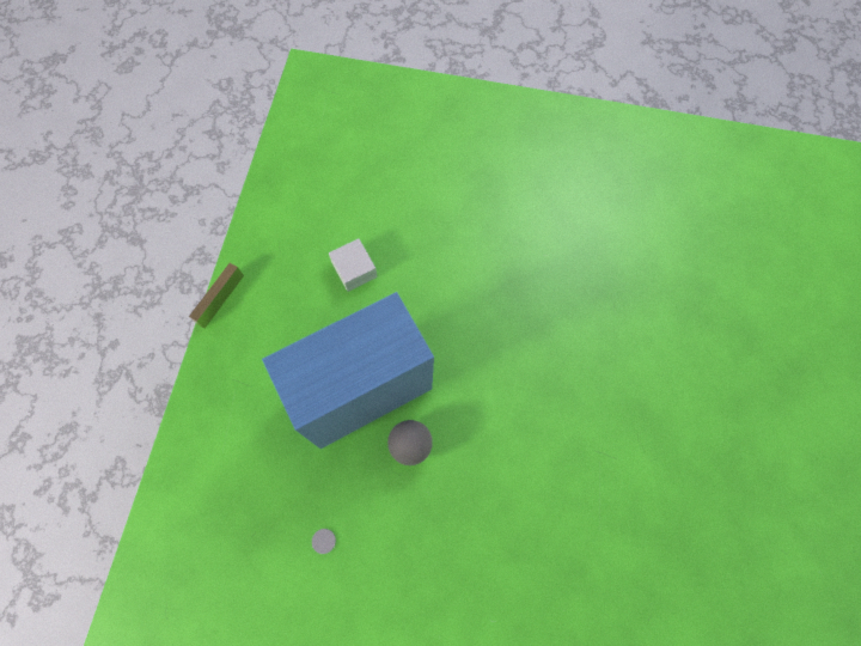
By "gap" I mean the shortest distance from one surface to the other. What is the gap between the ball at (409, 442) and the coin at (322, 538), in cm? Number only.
9
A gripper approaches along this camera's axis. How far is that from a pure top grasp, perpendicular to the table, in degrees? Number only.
19
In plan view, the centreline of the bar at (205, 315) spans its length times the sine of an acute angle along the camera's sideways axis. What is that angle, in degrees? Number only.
28
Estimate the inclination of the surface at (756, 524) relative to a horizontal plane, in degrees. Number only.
0
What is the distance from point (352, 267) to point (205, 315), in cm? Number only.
16
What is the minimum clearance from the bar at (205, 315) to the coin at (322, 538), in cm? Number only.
24
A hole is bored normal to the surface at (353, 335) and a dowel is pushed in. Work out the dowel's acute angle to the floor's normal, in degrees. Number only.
0
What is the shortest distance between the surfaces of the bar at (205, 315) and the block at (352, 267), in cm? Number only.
10
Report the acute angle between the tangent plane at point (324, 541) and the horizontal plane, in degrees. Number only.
0
